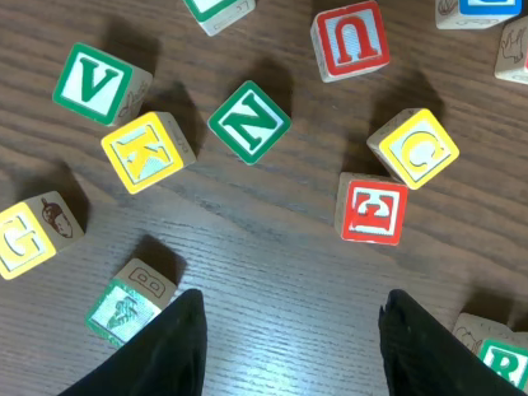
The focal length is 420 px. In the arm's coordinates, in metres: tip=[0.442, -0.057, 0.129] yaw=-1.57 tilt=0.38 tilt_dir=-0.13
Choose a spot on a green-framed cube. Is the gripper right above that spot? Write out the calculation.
Green-framed cube: pixel (250, 122)
Going straight down, the gripper lands at: (275, 208)
Gap right in the image ≈ -0.013 m
Gap up in the image ≈ 0.046 m
Image right, in the arm's axes = (cos(yaw), sin(yaw)) = (cos(-1.57), sin(-1.57)) = (0.001, -1.000)
Image up, in the arm's axes = (-sin(yaw), cos(yaw)) = (1.000, 0.001)
Move = gap right * image right + gap up * image up = -0.013 * (0.001, -1.000) + 0.046 * (1.000, 0.001) = (0.046, 0.013) m
Target = tip + move = (0.442, -0.057) + (0.046, 0.013) = (0.488, -0.044) m
Length of the move = sqrt(0.046^2 + 0.013^2) = 0.048 m
Lined up (within 0.02 m)? 0.048 >= 0.02, so no
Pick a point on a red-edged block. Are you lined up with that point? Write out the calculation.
Red-edged block: pixel (370, 206)
Going straight down, the gripper lands at: (275, 208)
Gap right in the image ≈ 0.045 m
Gap up in the image ≈ 0.007 m
Image right, in the arm's axes = (cos(yaw), sin(yaw)) = (cos(-1.57), sin(-1.57)) = (0.001, -1.000)
Image up, in the arm's axes = (-sin(yaw), cos(yaw)) = (1.000, 0.001)
Move = gap right * image right + gap up * image up = 0.045 * (0.001, -1.000) + 0.007 * (1.000, 0.001) = (0.007, -0.045) m
Target = tip + move = (0.442, -0.057) + (0.007, -0.045) = (0.449, -0.102) m
Length of the move = sqrt(0.007^2 + (-0.045)^2) = 0.046 m
Lined up (within 0.02 m)? 0.046 >= 0.02, so no
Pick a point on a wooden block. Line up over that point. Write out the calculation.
Wooden block: pixel (347, 35)
Going straight down, the gripper lands at: (275, 208)
Gap right in the image ≈ 0.032 m
Gap up in the image ≈ 0.087 m
Image right, in the arm's axes = (cos(yaw), sin(yaw)) = (cos(-1.57), sin(-1.57)) = (0.001, -1.000)
Image up, in the arm's axes = (-sin(yaw), cos(yaw)) = (1.000, 0.001)
Move = gap right * image right + gap up * image up = 0.032 * (0.001, -1.000) + 0.087 * (1.000, 0.001) = (0.087, -0.032) m
Target = tip + move = (0.442, -0.057) + (0.087, -0.032) = (0.529, -0.089) m
Length of the move = sqrt(0.087^2 + (-0.032)^2) = 0.093 m
Lined up before the move (within 0.02 m)? 0.093 >= 0.02, so no
